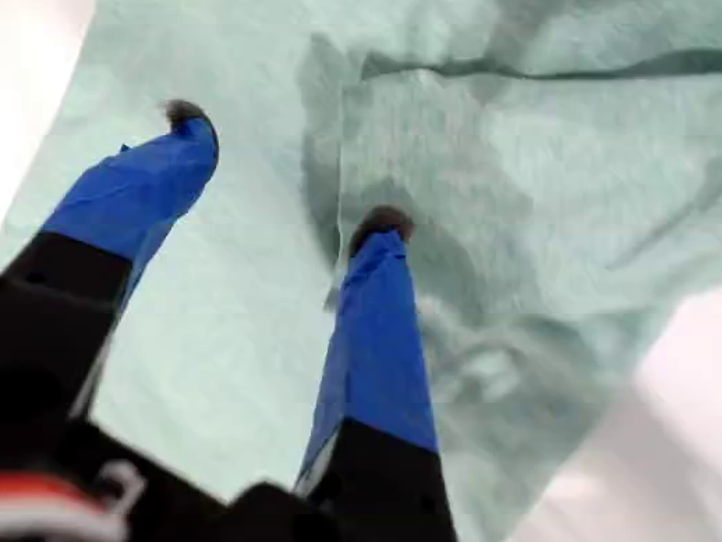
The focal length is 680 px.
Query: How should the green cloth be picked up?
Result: Pinch a loose edge or fold gently and lift it slowly.
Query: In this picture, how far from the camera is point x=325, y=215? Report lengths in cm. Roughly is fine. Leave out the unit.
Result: 24
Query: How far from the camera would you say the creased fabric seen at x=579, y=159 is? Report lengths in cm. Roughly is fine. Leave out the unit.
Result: 19
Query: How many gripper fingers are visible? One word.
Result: Two
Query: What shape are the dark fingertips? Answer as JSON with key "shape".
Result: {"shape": "rounded"}
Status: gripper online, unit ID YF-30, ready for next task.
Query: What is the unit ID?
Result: The unit ID is YF-30.
